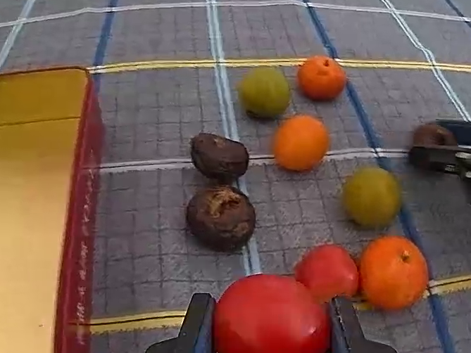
First claim: the brown fruit at (217, 214) is closer to the camera than the red fruit at (268, 325). Second claim: the red fruit at (268, 325) is closer to the camera than the brown fruit at (217, 214). Which should be rejected, the second claim or the first claim?
the first claim

Suppose a haze effect is added that grows stronger toward the top of the picture; which of the brown fruit at (217, 214) or the red fruit at (268, 325) looks hazier?
the brown fruit

